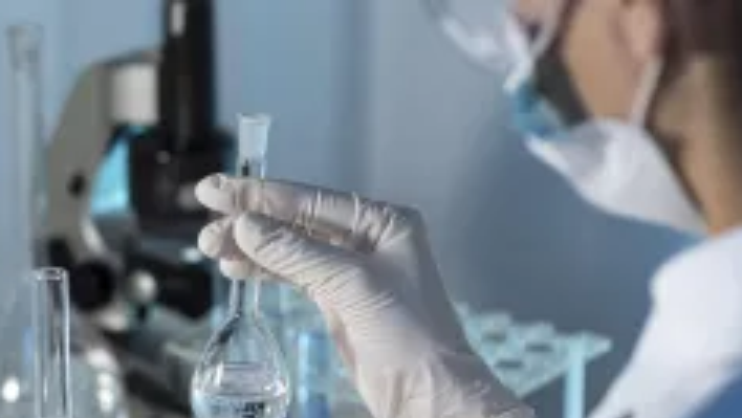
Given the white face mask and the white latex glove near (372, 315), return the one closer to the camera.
white face mask
